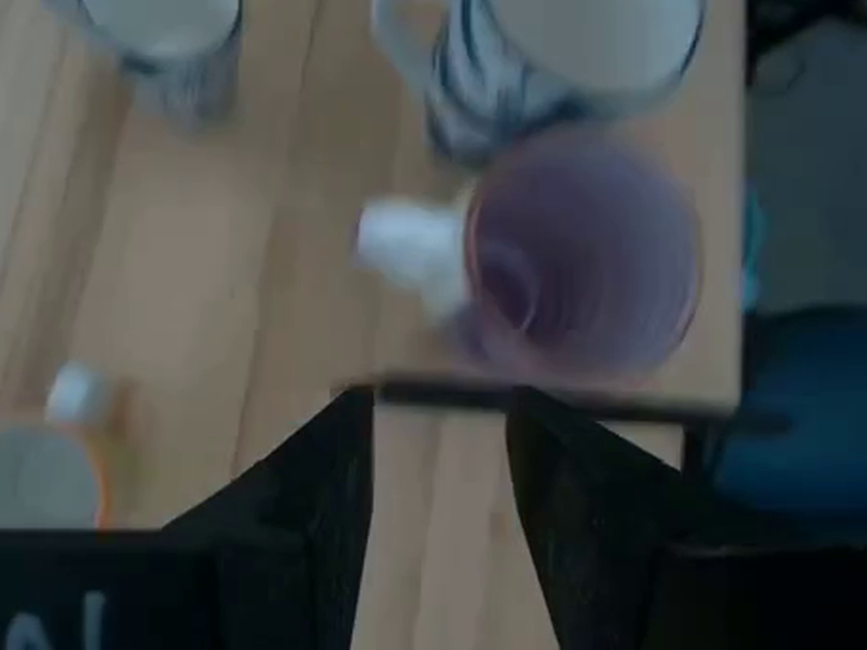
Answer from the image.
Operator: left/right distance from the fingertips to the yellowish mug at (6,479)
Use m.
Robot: left by 0.197 m
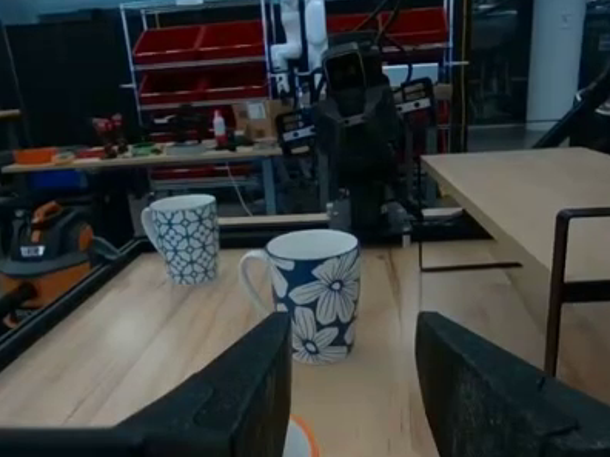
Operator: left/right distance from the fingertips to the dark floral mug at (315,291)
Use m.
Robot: left by 0.014 m
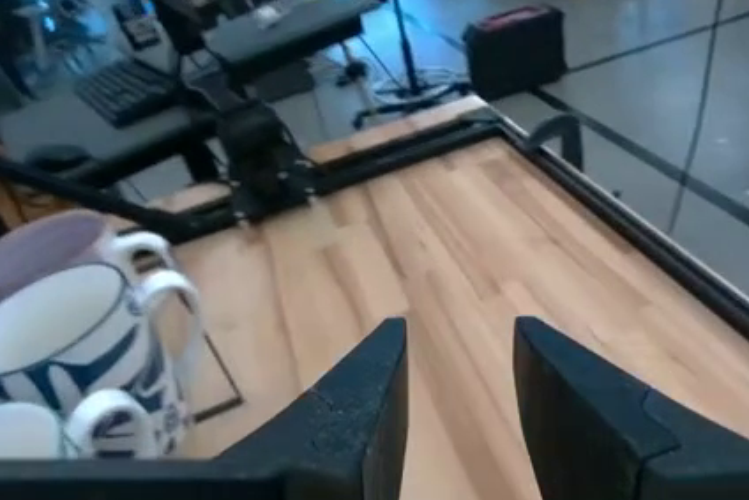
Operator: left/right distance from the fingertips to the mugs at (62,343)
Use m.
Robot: left by 0.180 m
